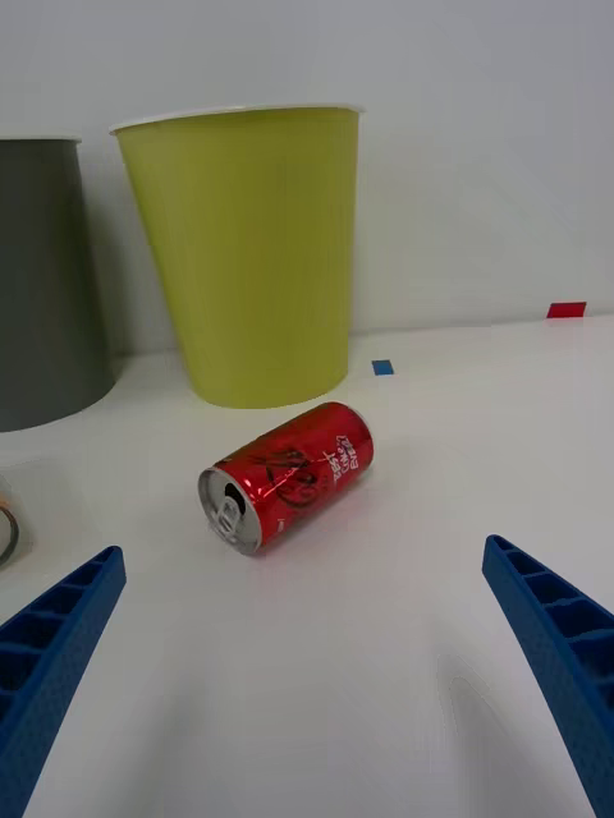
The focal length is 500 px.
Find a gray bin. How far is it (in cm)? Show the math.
Location: (37, 308)
Edge pixels: (58, 138), (58, 418)
Apparent size = 418 - 138 = 280 px
Actual size ≈ 23.3 cm
Depth = focal length * actual size / apparent size = 500 * 23.3 / 280 = 41.6 cm
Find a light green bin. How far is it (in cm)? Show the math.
Location: (248, 256)
Edge pixels: (236, 110), (236, 408)
Apparent size = 408 - 110 = 298 px
Actual size ≈ 23.1 cm
Depth = focal length * actual size / apparent size = 500 * 23.1 / 298 = 38.8 cm
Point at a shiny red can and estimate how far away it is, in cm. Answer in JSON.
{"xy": [288, 474], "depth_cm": 27.4}
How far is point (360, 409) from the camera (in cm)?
43.2
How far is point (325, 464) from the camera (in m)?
0.29
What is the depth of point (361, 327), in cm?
60.0
